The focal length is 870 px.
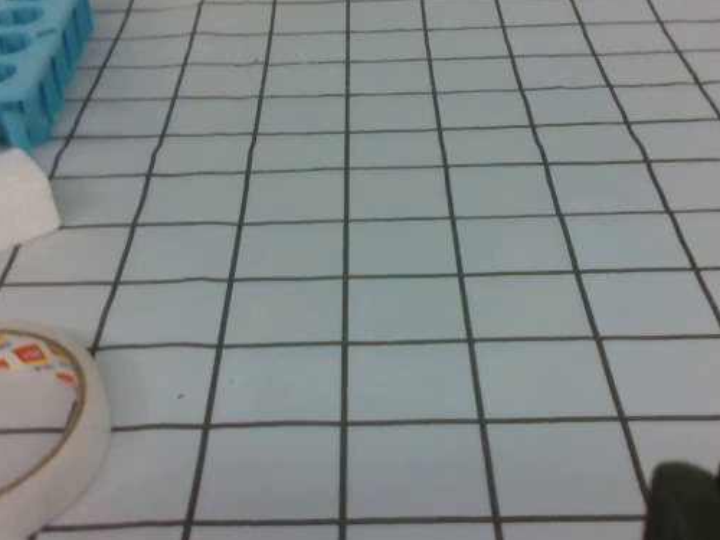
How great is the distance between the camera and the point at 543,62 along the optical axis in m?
0.470

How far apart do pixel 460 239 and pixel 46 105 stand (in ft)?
0.672

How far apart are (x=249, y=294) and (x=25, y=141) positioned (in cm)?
13.6

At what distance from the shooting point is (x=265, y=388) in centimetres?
29.7

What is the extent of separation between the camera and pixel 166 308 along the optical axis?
1.071 ft

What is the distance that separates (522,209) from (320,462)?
15.5cm

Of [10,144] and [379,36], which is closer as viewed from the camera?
[10,144]

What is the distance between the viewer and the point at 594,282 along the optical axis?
0.338 metres

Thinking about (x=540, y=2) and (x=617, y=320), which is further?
(x=540, y=2)

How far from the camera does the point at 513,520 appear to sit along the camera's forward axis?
0.259 meters

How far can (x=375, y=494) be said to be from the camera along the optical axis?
26.5cm

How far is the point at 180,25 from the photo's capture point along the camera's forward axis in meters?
0.501

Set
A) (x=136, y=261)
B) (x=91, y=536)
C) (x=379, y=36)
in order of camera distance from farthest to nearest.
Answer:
(x=379, y=36) > (x=136, y=261) > (x=91, y=536)

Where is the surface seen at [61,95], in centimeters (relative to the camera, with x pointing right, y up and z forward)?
(-14.8, 8.6, 43.4)

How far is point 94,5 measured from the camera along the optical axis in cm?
52.0

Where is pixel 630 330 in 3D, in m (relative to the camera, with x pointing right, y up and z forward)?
(0.098, -0.022, 0.319)

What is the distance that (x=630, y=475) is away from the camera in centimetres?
27.1

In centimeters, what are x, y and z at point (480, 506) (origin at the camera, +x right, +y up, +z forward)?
(3.6, -7.1, 26.2)

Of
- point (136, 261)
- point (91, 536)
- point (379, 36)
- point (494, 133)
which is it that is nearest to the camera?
point (91, 536)

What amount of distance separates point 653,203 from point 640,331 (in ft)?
0.264

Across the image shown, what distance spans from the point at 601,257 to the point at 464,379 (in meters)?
0.089

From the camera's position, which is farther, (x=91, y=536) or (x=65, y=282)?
(x=65, y=282)

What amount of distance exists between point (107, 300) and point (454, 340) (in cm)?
13.2
